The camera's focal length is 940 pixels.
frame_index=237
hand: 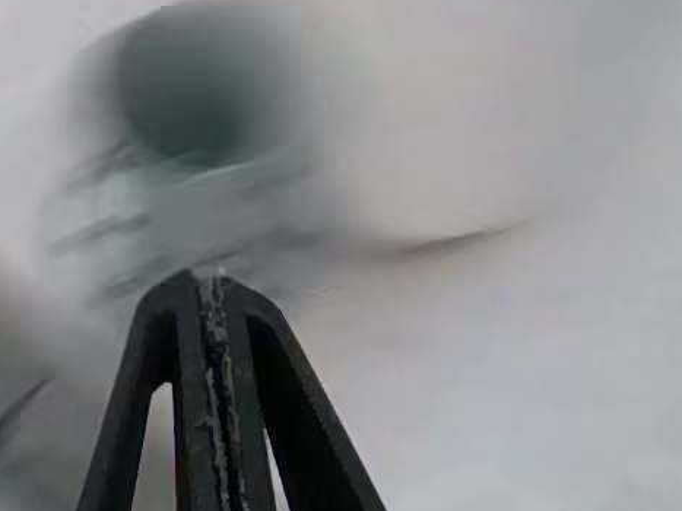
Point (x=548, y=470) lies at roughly 46.9 cm from the camera.
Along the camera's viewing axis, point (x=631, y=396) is 48.6 cm out.
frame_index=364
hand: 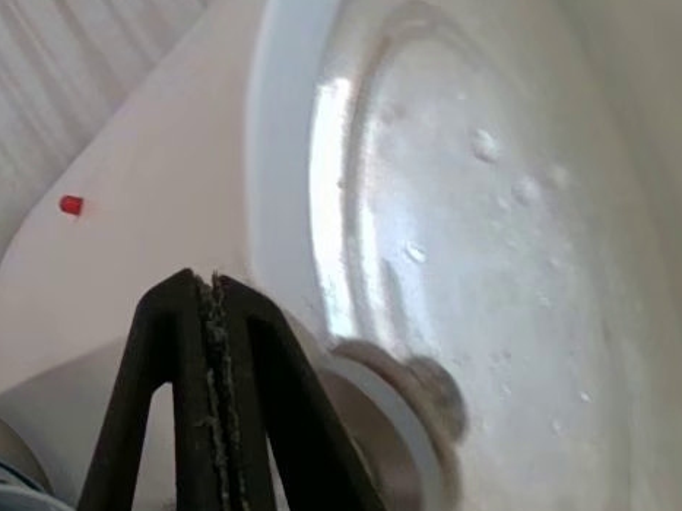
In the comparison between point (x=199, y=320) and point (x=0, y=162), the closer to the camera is point (x=199, y=320).
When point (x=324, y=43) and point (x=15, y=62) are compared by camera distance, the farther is point (x=15, y=62).
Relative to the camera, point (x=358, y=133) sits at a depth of 16.5 cm.
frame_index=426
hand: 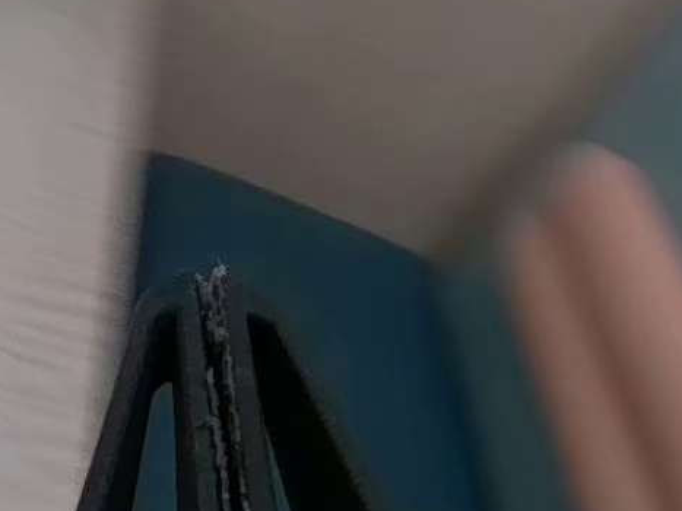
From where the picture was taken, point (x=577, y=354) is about 109.3 cm away.
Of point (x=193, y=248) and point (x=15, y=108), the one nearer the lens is point (x=15, y=108).
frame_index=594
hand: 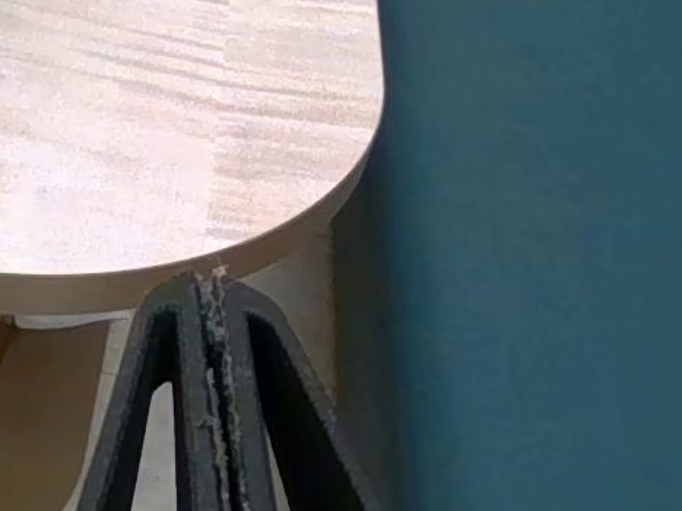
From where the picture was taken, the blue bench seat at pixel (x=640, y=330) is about 74.0 cm away.
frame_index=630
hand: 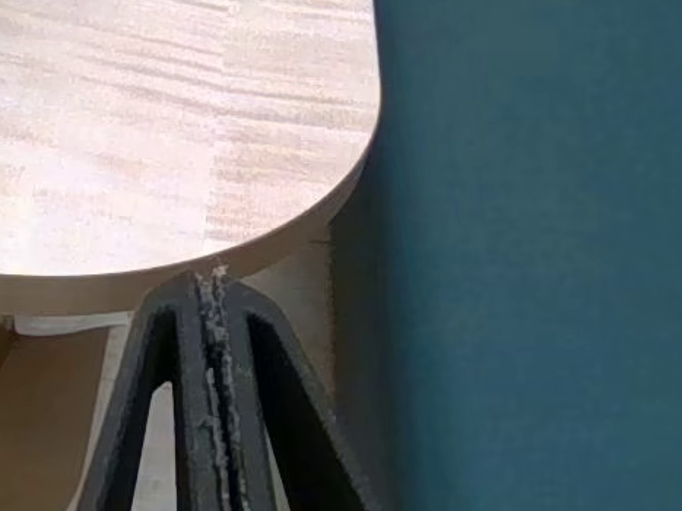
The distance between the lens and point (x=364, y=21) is 44.9 cm.
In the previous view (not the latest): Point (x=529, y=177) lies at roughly 84.4 cm from the camera.
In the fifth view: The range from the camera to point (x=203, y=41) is 41.0 cm.
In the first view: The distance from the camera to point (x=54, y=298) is 46.0 cm.
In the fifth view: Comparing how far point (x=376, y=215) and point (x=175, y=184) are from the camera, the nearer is point (x=175, y=184).
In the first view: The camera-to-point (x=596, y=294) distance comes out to 50.3 cm.
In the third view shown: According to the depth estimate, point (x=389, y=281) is 139.6 cm from the camera.
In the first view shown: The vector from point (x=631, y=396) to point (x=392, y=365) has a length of 11.2 cm.
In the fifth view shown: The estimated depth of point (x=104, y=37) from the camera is 39.7 cm.
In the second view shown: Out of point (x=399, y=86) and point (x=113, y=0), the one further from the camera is point (x=113, y=0).
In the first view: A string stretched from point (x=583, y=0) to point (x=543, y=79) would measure 5.1 cm.
